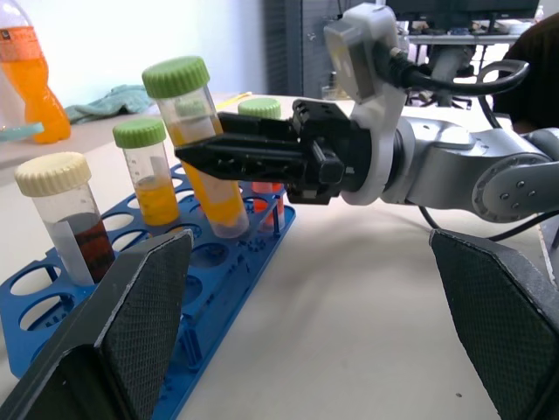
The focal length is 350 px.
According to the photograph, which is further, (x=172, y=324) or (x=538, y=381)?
(x=172, y=324)

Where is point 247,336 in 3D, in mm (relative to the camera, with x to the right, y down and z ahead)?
(-21, 81, 222)

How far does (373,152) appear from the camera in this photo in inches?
8.23

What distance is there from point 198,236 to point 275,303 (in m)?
0.07

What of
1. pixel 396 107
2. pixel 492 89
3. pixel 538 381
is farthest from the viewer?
pixel 396 107

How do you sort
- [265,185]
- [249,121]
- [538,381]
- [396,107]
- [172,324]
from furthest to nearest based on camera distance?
[265,185] > [249,121] > [396,107] > [172,324] > [538,381]

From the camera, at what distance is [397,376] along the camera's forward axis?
193mm

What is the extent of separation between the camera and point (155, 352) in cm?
7.3

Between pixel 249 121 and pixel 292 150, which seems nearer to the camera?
pixel 292 150

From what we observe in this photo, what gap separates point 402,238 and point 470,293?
9.21 inches

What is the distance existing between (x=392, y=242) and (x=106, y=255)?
0.731ft

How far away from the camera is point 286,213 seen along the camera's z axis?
343 mm

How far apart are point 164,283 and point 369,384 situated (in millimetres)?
155

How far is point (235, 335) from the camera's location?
0.22 meters

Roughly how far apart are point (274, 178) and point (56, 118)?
1.862 feet

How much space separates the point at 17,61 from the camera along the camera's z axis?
0.53 metres

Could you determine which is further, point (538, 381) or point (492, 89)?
point (492, 89)

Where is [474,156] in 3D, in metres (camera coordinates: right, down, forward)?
(0.123, -0.035, 0.218)

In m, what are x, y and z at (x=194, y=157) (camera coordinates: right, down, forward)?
(-0.048, -0.031, 0.195)

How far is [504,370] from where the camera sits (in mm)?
69

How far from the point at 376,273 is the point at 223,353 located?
129 millimetres

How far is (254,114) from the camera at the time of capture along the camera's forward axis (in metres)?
0.26

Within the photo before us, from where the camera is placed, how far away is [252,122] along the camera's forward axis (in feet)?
0.81
